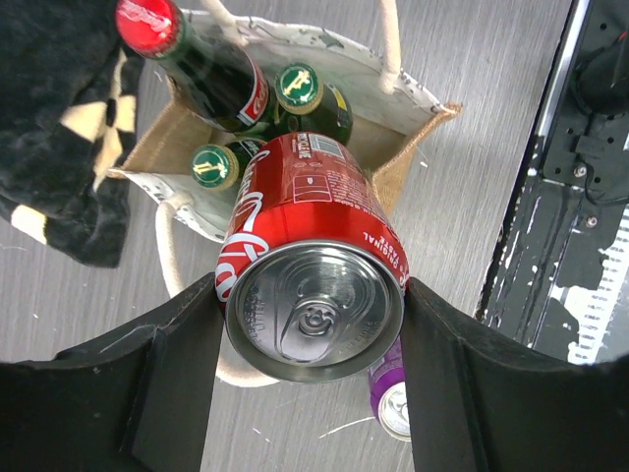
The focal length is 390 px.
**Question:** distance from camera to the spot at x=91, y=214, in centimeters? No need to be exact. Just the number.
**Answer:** 43

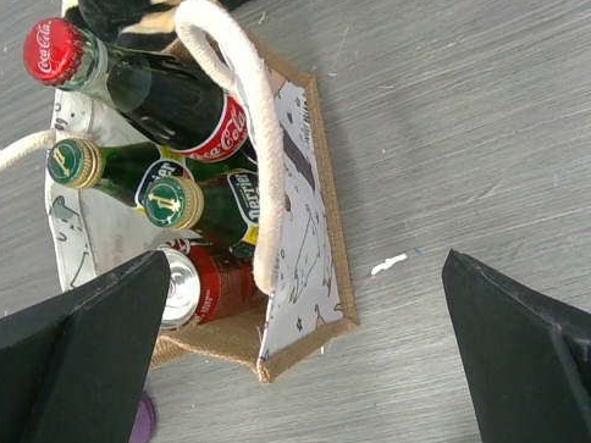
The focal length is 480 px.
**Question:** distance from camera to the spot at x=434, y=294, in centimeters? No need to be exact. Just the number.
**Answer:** 37

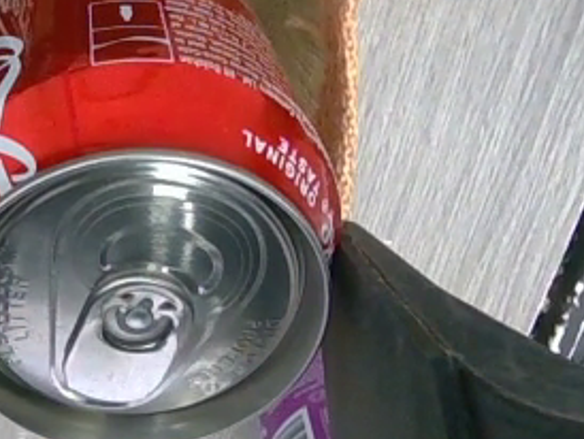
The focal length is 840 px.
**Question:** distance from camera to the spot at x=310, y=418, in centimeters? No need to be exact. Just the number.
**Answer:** 31

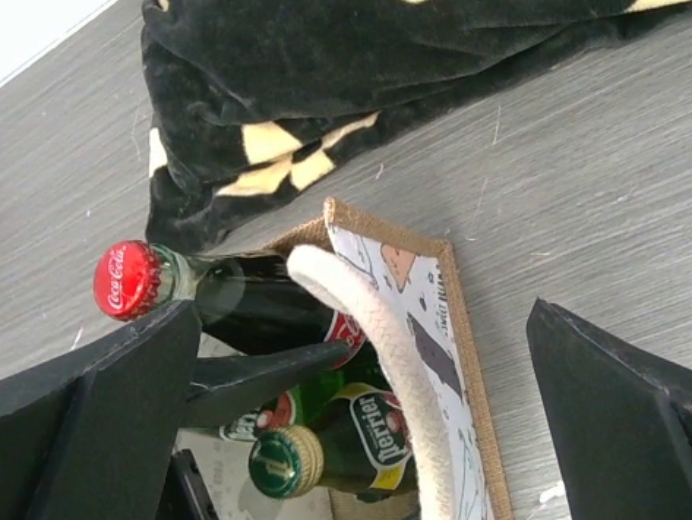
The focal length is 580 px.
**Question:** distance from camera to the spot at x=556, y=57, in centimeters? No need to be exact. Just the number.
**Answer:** 37

